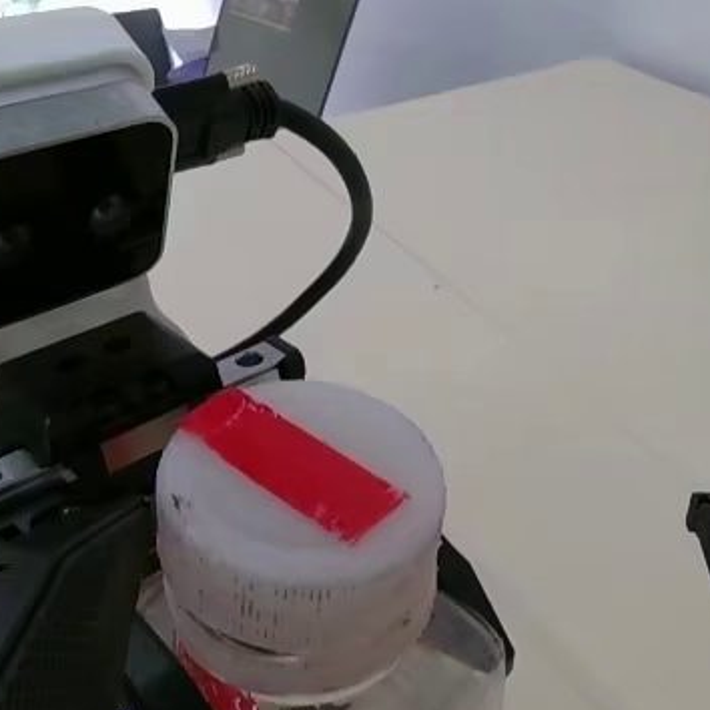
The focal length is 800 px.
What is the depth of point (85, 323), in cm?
16.4
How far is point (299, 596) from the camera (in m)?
0.09
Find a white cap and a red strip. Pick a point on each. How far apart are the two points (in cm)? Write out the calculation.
White cap: at (299, 586), depth ≈ 9.4 cm
Red strip: at (259, 444), depth ≈ 10.9 cm
Gap across the image ≈ 1.8 cm
Depth gap = 10.9 - 9.4 = 1.5 cm
Distance = √(gap across the image² + depth gap²) = √(1.8² + 1.5²) = 2.3 cm
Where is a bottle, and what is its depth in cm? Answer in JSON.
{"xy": [351, 680], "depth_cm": 10.7}
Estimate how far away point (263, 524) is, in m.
0.10
